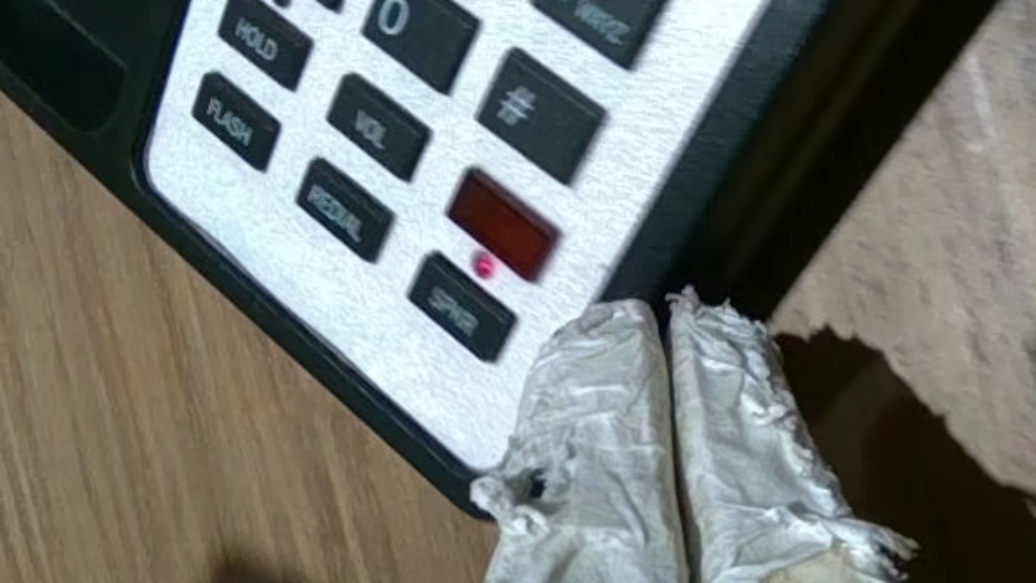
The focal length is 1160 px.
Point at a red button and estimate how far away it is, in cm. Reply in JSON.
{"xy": [488, 213], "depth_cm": 14.5}
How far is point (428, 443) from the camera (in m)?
0.159
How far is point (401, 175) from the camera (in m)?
0.151
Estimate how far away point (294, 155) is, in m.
0.162
